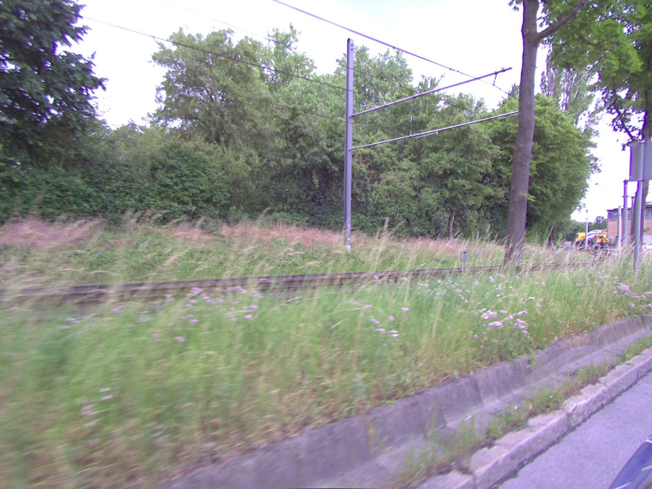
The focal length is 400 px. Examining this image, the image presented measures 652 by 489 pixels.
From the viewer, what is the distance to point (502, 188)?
105 feet

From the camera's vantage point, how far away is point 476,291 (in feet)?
14.6

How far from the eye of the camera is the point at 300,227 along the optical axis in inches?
821

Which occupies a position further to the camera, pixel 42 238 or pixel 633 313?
pixel 42 238

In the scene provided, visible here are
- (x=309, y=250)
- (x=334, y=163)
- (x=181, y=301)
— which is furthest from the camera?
(x=334, y=163)

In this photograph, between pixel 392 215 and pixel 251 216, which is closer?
pixel 251 216

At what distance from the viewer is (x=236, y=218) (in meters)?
19.4

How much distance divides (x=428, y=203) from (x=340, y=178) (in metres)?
7.03

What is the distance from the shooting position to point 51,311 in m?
8.14

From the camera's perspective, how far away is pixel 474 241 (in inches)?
1185

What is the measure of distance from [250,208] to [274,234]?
4.89 metres

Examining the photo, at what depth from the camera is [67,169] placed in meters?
14.8

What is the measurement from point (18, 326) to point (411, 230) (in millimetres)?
22389

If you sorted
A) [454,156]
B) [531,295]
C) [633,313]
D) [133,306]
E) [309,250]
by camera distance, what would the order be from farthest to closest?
[454,156] > [309,250] > [133,306] > [633,313] > [531,295]

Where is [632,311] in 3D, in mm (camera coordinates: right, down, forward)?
(4786, 1014, 6240)

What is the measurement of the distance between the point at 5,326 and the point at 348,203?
65.8 feet

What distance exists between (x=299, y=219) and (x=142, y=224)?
818 centimetres

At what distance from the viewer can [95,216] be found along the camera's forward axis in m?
15.0

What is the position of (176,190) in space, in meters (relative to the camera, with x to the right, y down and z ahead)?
(-6.27, -2.21, 17.10)

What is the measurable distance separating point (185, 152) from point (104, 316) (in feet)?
35.4

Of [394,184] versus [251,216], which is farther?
[394,184]

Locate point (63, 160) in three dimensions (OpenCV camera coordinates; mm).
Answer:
(-9607, -2974, 14994)

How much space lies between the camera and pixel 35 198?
1381 cm
